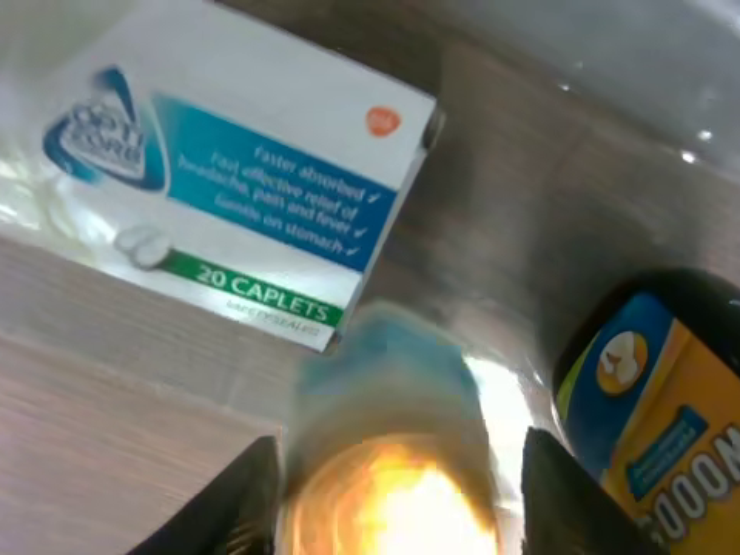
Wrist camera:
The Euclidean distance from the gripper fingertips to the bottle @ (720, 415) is 2.3 in.
